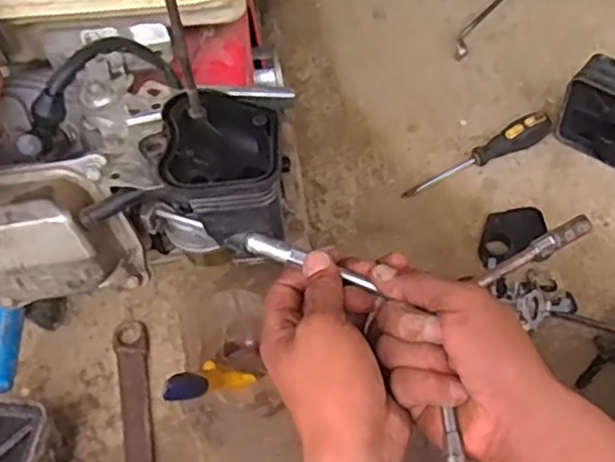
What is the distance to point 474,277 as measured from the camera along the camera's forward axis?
684 millimetres

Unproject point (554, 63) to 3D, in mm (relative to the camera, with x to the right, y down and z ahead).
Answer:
(335, -225, 845)

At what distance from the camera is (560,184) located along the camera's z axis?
74.3cm

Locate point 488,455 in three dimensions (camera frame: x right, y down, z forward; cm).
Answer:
(9.9, 12.1, 34.3)

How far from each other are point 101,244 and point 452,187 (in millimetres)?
446

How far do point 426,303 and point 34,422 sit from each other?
0.39 m

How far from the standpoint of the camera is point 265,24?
33.83 inches

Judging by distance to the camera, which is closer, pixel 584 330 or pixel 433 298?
pixel 433 298

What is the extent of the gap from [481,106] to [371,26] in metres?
0.22

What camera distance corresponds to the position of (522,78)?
0.84 meters

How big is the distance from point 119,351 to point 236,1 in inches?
14.86

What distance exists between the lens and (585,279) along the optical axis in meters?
0.67

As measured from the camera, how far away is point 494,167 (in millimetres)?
776

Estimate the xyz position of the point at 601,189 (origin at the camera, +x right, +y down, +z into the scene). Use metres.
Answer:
(0.349, -0.050, 0.733)

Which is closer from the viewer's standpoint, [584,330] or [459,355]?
[459,355]

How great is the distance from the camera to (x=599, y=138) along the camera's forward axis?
0.74m

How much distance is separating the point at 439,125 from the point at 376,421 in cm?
55.2

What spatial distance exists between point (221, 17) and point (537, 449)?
358 millimetres

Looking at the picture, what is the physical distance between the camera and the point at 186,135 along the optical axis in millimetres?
442

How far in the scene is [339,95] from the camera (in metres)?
0.87
